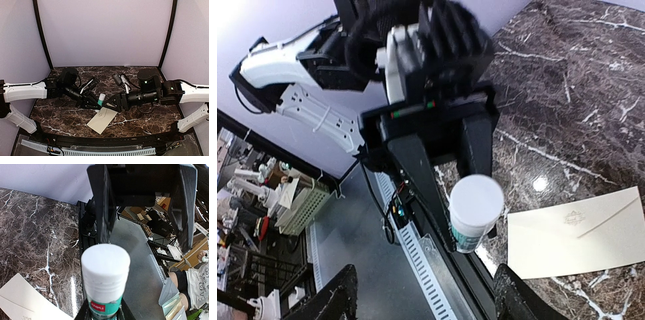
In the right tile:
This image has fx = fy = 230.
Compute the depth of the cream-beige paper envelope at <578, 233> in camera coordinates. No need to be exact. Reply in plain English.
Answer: Estimated at 268 millimetres.
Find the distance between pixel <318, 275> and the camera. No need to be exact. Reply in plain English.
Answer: 604 millimetres, roughly.
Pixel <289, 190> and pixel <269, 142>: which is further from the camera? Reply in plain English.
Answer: Pixel <289, 190> is deeper.
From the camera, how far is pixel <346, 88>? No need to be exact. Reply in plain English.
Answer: Approximately 222 millimetres.
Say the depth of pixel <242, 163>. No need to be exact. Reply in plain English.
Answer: Maybe 712 millimetres.
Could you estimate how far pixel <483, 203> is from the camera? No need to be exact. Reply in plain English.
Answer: 91 millimetres.
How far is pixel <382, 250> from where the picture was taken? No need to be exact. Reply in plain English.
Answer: 493 millimetres, roughly.
